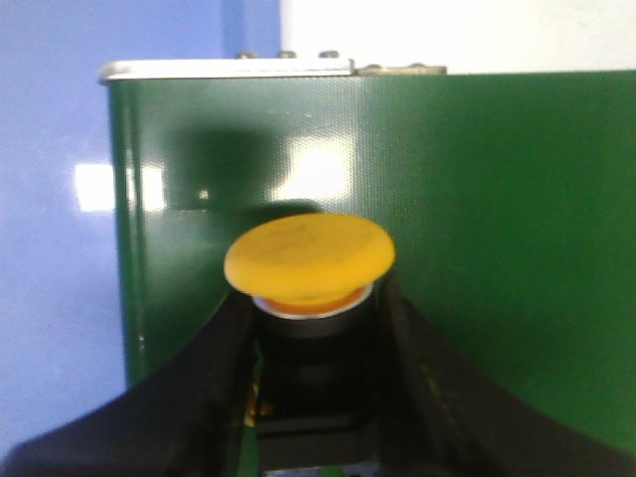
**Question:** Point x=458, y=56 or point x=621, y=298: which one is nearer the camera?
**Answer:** Point x=621, y=298

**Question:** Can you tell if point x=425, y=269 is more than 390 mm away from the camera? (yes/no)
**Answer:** No

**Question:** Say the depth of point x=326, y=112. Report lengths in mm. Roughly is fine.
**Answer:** 162 mm

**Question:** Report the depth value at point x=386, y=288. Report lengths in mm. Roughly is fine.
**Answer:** 123 mm

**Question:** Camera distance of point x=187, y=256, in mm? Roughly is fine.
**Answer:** 159 mm

